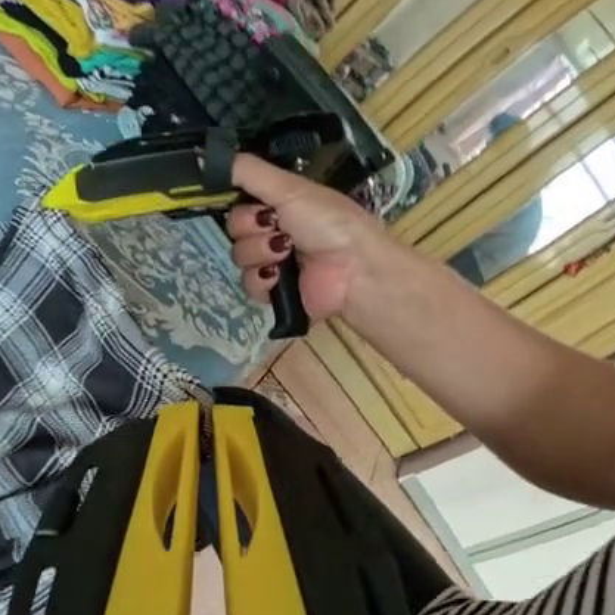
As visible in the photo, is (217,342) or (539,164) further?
(539,164)

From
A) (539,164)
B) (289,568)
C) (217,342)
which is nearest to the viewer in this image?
(289,568)

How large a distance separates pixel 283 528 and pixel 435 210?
1.439 meters

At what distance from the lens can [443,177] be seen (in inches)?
53.61

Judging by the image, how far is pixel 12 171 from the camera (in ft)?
1.526

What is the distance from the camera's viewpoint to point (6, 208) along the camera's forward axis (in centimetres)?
42.3

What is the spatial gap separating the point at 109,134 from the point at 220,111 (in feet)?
0.828

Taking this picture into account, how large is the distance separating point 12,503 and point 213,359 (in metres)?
0.323

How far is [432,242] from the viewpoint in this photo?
56.80 inches

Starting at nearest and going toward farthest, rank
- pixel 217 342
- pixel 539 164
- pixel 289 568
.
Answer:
pixel 289 568
pixel 217 342
pixel 539 164

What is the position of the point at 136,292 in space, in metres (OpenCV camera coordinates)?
(-0.211, -0.025, 0.497)

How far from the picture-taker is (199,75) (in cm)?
55.4

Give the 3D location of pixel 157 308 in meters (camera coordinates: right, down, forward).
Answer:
(-0.187, -0.003, 0.505)

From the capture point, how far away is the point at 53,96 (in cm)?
63.5

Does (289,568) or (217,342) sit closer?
(289,568)

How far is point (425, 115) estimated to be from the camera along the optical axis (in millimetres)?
1260

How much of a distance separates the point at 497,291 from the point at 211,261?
1.121 meters

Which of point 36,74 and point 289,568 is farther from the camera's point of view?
point 36,74

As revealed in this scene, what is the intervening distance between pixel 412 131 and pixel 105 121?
93.5 centimetres

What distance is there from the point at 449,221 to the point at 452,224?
0.045 feet

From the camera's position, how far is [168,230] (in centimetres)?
62.0

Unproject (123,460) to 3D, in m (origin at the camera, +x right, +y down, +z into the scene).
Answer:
(-0.043, 0.035, 0.085)

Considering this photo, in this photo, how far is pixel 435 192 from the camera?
4.502ft
